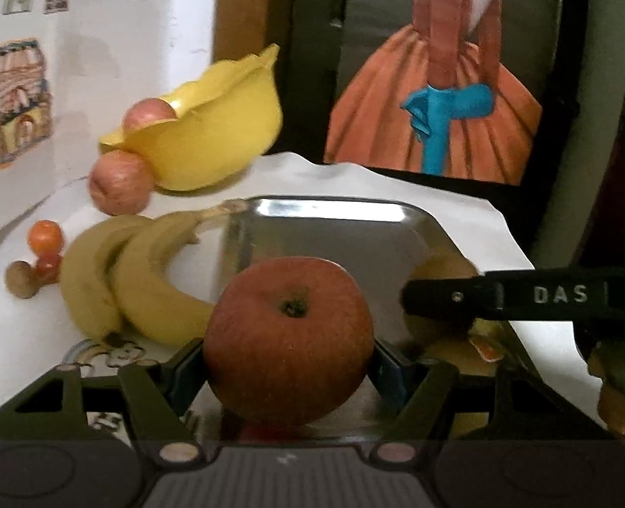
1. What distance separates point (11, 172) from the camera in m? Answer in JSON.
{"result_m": 0.226}
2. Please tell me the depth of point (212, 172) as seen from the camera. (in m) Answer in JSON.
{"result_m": 0.358}
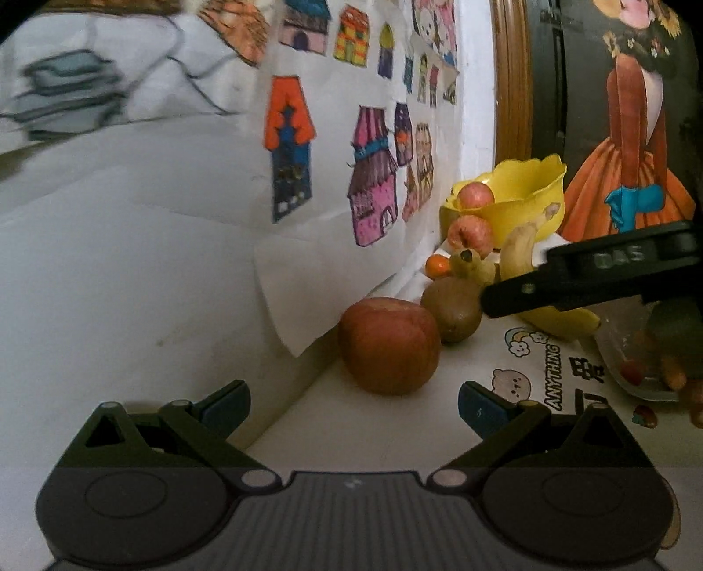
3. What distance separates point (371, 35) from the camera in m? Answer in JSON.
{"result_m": 0.184}
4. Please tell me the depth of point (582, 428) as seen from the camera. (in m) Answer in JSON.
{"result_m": 0.068}
